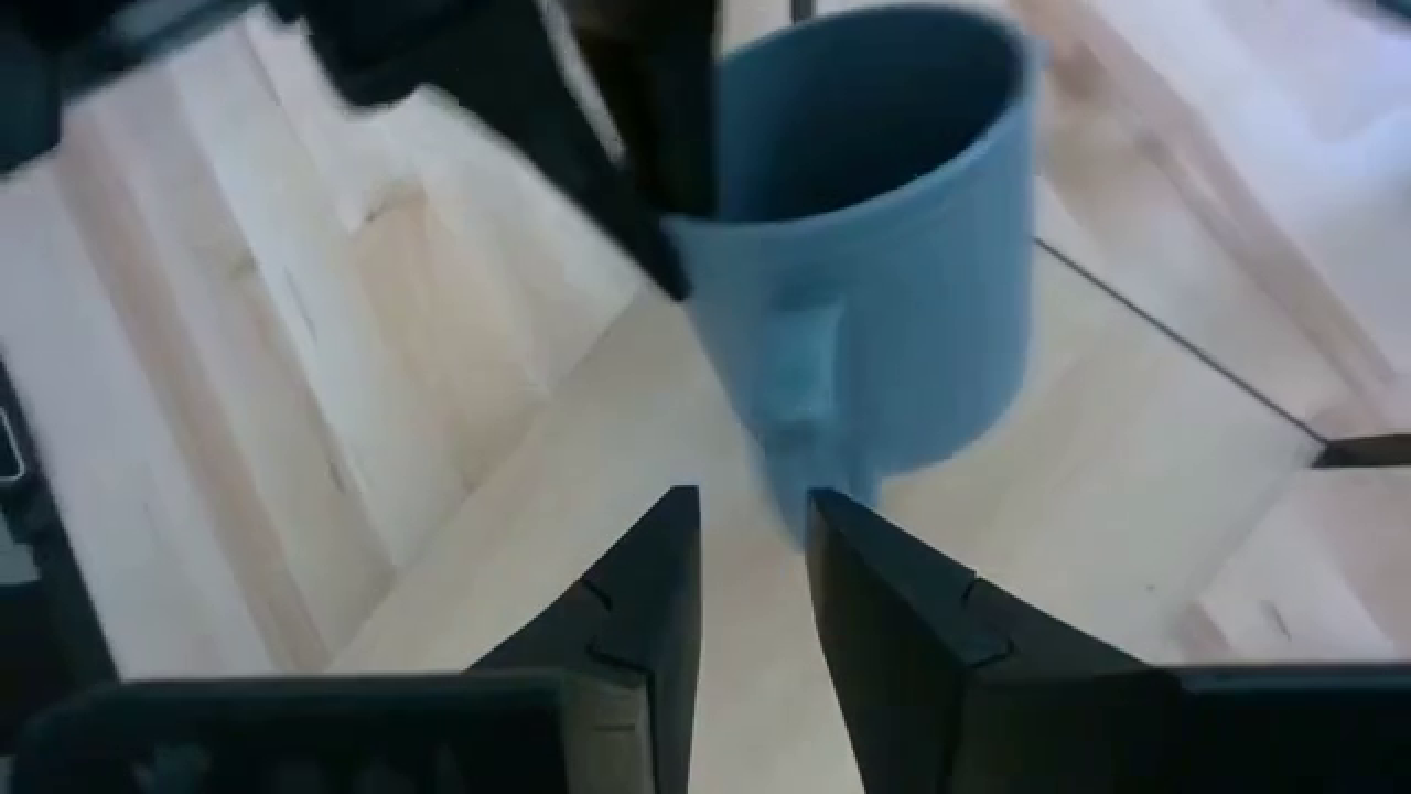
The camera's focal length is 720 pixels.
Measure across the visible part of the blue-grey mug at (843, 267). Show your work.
Physical size ≈ 7.3 cm
Endpoints: (685, 263), (1031, 272)
Size in pixels = √((1031 − 685)² + (272 − 263)²) = 346 px
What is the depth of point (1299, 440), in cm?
21.2
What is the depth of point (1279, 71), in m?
0.269
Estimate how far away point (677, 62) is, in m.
0.119
